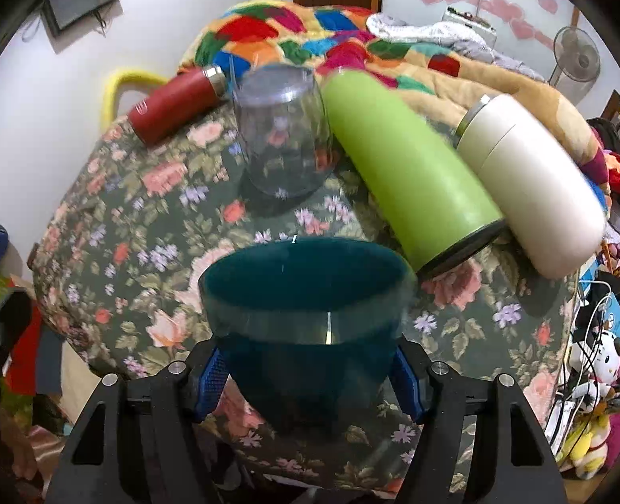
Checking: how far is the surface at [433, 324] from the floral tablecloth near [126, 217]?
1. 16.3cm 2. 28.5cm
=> 2.
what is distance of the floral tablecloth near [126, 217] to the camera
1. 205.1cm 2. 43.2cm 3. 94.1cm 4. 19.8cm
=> 4.
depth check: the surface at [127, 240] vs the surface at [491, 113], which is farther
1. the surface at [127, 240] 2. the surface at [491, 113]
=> 1.
